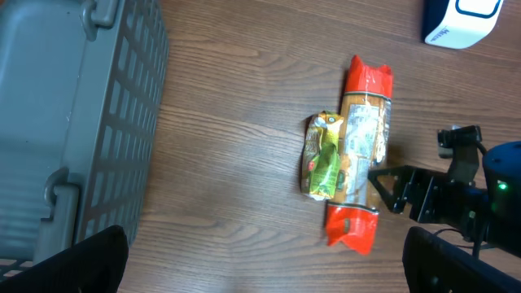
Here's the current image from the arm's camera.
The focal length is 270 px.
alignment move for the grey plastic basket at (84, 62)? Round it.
left 5 in, then up 2 in

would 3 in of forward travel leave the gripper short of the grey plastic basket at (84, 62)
yes

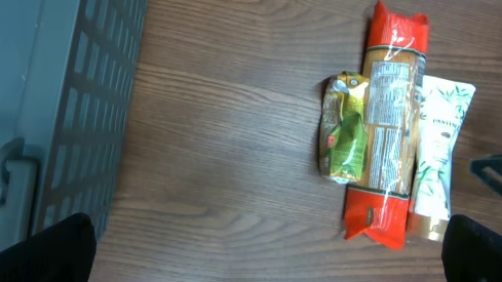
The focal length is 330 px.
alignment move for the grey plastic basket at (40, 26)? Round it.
left 5 in, then up 1 in

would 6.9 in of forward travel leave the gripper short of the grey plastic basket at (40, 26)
no

